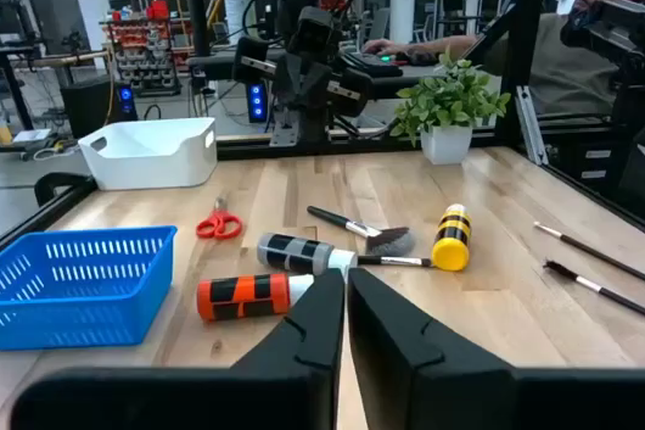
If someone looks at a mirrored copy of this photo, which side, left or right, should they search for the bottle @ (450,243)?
left
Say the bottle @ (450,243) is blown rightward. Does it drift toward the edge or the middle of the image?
the edge
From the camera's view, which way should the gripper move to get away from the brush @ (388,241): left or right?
left
